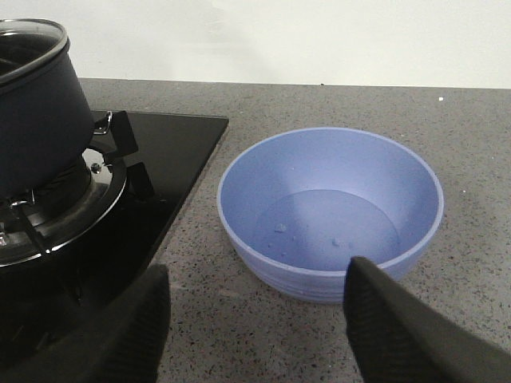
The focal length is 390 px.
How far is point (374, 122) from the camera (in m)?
0.454
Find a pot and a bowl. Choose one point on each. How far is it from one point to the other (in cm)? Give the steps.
Pot: at (46, 121), depth ≈ 29.6 cm
Bowl: at (313, 199), depth ≈ 33.6 cm
Gap across the image ≈ 21.5 cm
Depth gap = 33.6 − 29.6 = 4.0 cm
Distance = √(gap across the image² + depth gap²) = √(21.5² + 4.0²) = 21.9 cm
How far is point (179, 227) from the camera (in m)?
0.350
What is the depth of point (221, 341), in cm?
26.4
